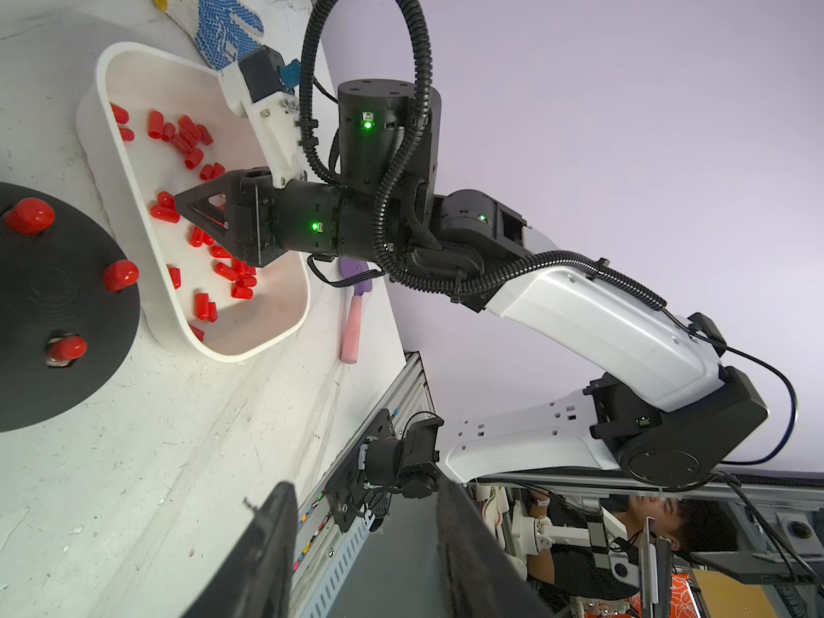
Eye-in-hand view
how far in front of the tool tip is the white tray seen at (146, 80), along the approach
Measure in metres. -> I'd say 0.289 m.
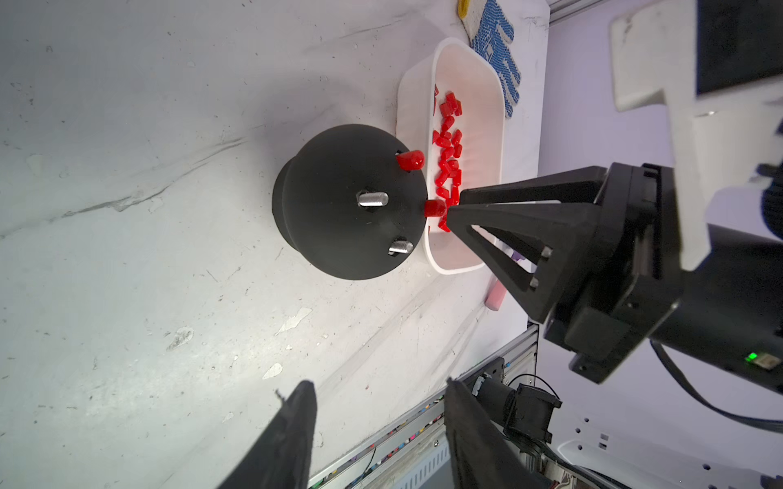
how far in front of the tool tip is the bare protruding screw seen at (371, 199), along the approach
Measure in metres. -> I'd say 0.102 m.
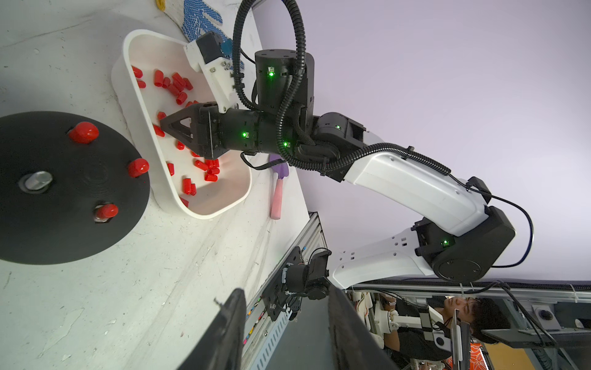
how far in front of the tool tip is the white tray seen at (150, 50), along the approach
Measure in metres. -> I'd say 0.284 m.
